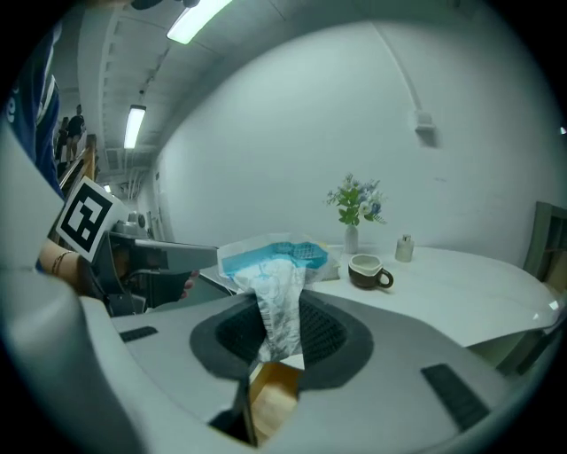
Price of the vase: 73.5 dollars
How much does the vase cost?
The vase costs 73.5 dollars.
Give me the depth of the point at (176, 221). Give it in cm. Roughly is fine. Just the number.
178
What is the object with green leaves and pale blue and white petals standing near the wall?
A bunch of flowers in a vase
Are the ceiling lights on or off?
The ceiling lights are on.
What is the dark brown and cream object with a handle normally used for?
It is normally used for holding drinks such as coffee or tea.
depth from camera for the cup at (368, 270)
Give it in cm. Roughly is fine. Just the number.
30
